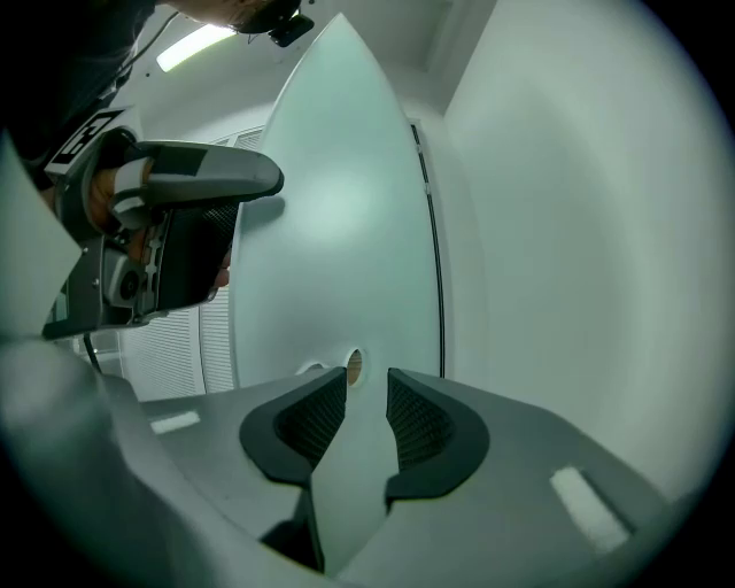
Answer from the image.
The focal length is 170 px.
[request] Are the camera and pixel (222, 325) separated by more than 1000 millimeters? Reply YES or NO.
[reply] NO
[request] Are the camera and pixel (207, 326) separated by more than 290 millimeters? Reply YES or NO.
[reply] YES
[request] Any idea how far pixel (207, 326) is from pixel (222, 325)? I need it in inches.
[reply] ~3.9 inches
